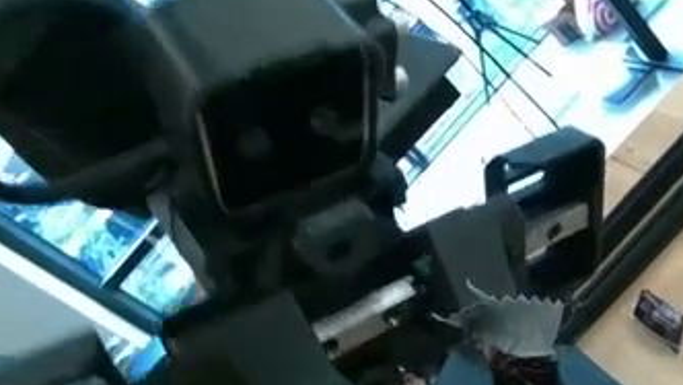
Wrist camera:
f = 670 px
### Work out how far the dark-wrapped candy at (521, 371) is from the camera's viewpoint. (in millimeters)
89 mm

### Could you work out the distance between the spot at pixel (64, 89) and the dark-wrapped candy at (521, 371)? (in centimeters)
16.4 cm

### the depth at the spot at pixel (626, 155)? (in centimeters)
69.0 cm

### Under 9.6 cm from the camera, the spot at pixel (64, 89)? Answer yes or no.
no

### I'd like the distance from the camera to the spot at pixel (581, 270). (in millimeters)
227 mm

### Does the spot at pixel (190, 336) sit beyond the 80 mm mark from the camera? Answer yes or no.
yes

